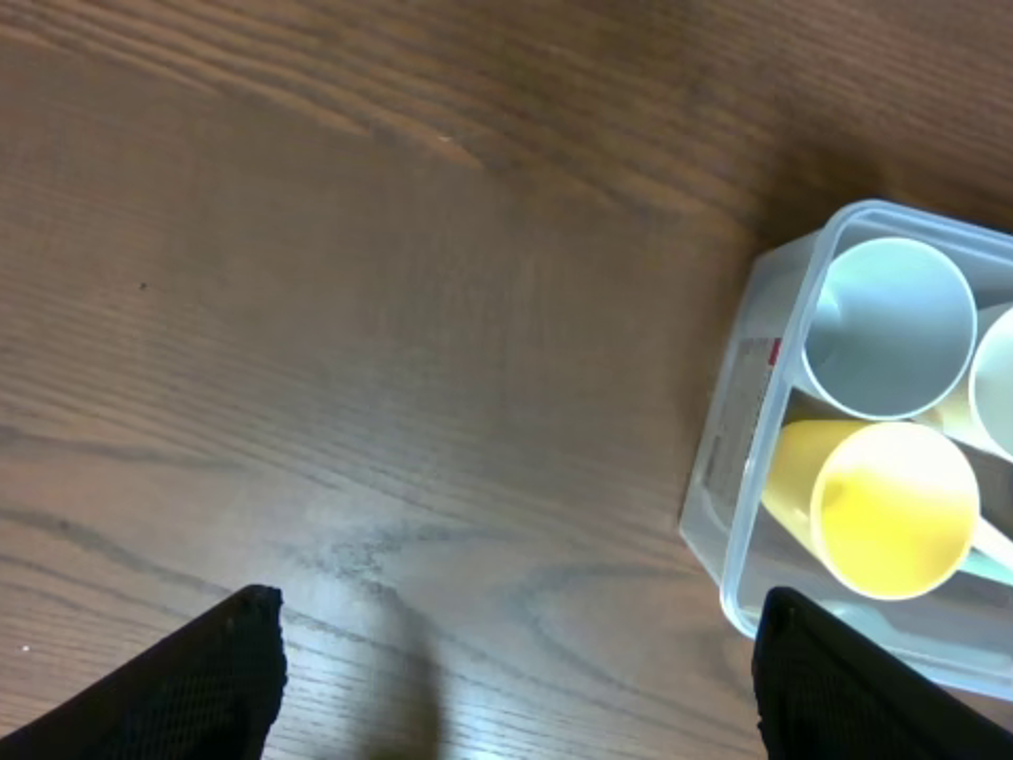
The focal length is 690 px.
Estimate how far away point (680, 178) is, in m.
0.360
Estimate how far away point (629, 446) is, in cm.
37.0
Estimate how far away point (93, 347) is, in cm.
34.6
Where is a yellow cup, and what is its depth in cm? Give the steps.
Location: (872, 484)
Opposite edges: (867, 593), (873, 423)
Apparent size = √((873 − 867)² + (593 − 423)²) = 170 px
True size ≈ 7.3 cm
Depth = focal length × true size ÷ apparent size = 690 × 7.3 ÷ 170 = 29.6 cm
